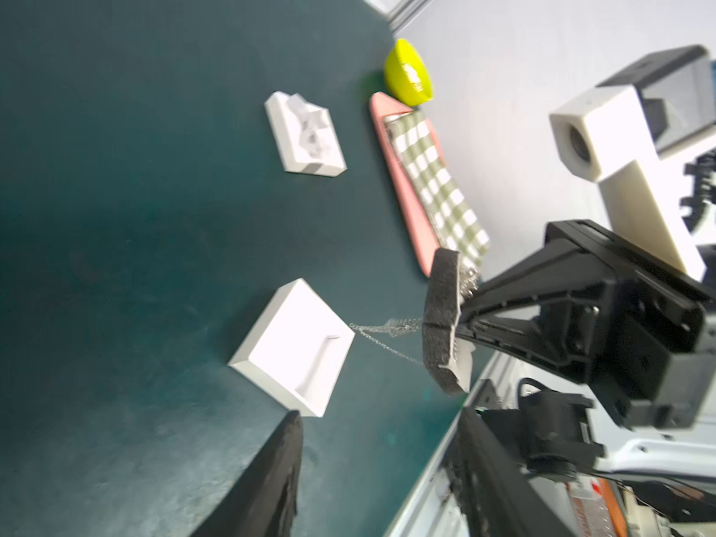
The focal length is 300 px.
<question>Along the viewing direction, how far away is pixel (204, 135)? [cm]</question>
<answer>Looks like 25.6 cm.</answer>
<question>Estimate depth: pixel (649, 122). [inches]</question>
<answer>Pixel (649, 122) sits about 4.3 in away.</answer>
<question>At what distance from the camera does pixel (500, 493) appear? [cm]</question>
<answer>6.4 cm.</answer>
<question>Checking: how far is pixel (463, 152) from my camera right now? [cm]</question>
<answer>Roughly 66.2 cm from the viewpoint.</answer>
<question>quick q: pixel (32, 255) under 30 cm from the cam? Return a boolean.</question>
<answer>True</answer>
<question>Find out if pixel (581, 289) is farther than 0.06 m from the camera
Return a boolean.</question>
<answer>True</answer>
